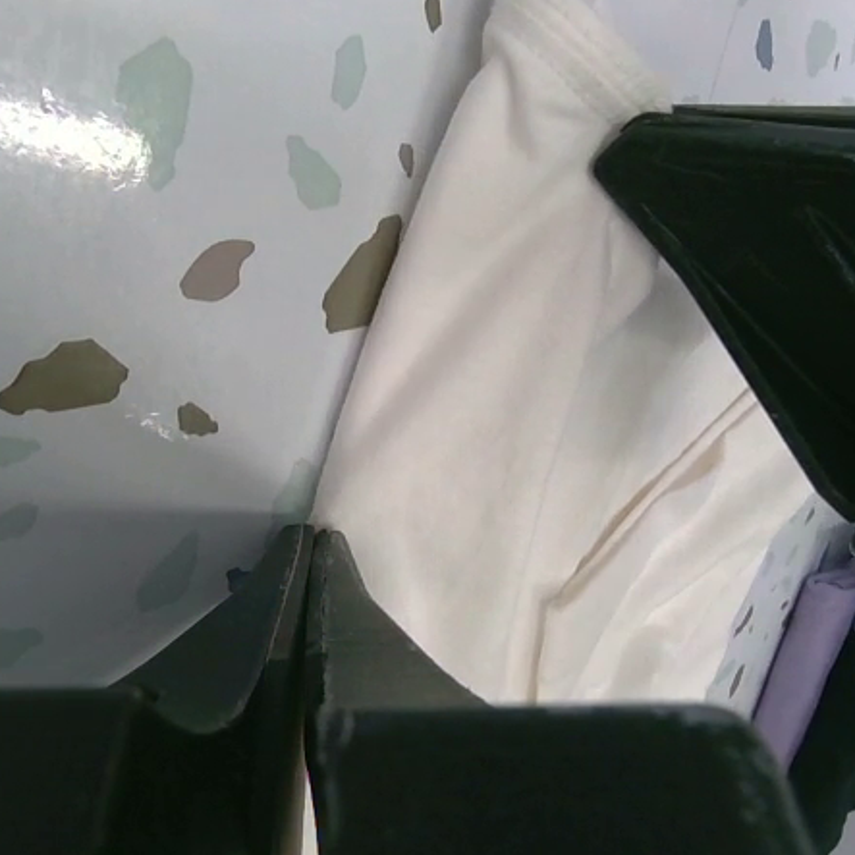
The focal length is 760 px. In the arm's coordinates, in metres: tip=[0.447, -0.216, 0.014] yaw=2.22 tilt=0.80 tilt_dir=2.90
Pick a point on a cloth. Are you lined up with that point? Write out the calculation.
Cloth: pixel (832, 595)
Going straight down, the gripper lands at: (298, 531)
Offset right in the image: about 0.357 m
Offset up in the image: about -0.165 m
Image right, in the arm's axes = (cos(yaw), sin(yaw)) = (cos(2.22), sin(2.22)) = (-0.605, 0.797)
Image up, in the arm's axes = (-sin(yaw), cos(yaw)) = (-0.797, -0.605)
Move = offset right * image right + offset up * image up = 0.357 * (-0.605, 0.797) + (-0.165) * (-0.797, -0.605) = (-0.084, 0.384) m
New position = tip + move = (0.447, -0.216) + (-0.084, 0.384) = (0.363, 0.168) m
Distance to move = sqrt((-0.084)^2 + 0.384^2) = 0.393 m
Lined up (within 0.02 m)? 0.393 >= 0.02, so no
